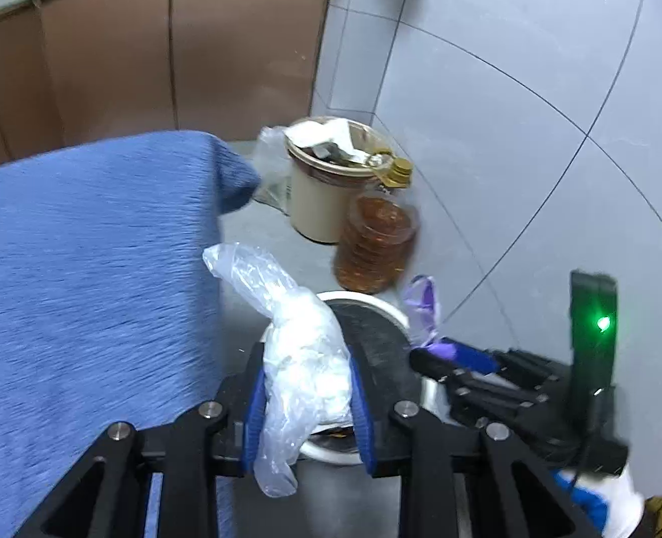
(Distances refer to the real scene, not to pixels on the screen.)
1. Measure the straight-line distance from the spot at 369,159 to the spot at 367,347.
36.0 cm.
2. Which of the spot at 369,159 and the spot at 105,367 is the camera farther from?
The spot at 369,159.
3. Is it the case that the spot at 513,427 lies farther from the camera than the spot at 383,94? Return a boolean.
False
